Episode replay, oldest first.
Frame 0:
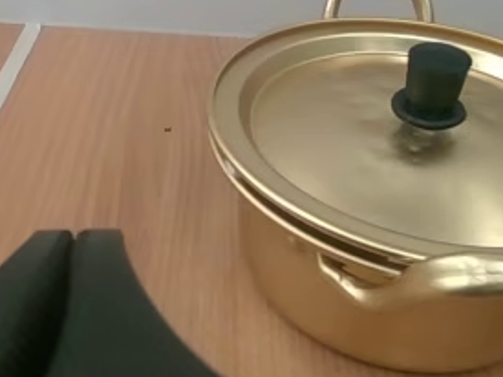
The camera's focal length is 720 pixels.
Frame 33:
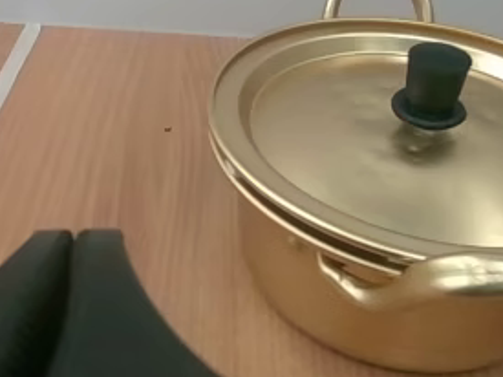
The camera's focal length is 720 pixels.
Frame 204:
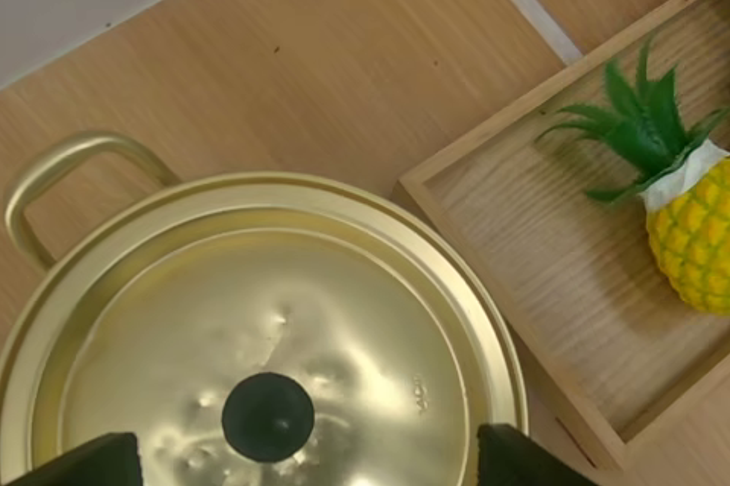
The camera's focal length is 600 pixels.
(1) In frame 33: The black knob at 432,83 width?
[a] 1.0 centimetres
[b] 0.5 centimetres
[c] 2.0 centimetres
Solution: c
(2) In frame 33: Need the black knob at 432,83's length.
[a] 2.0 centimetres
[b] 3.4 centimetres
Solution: b
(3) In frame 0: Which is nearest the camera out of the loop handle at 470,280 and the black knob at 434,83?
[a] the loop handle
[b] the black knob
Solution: a
